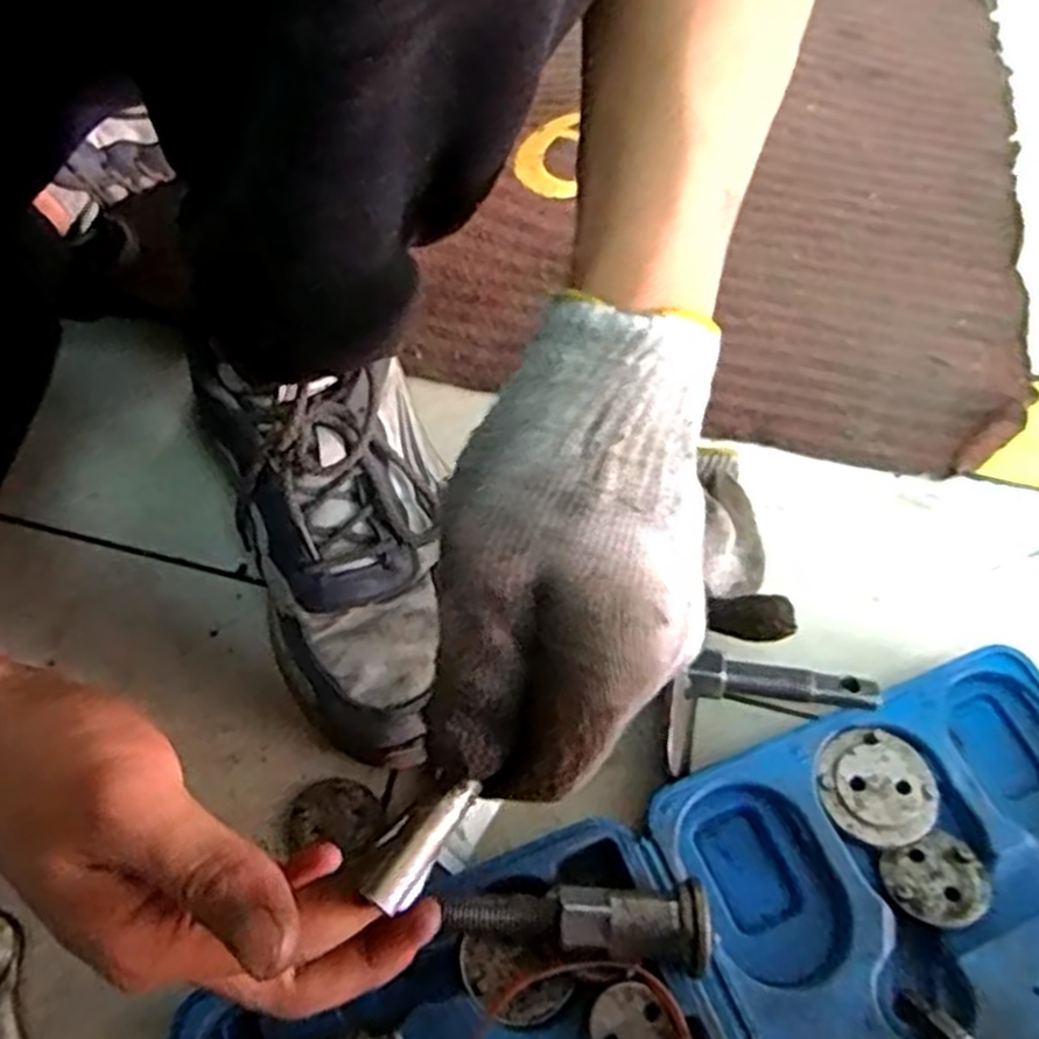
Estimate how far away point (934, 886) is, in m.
0.378
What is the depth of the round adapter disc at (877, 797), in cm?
39.5
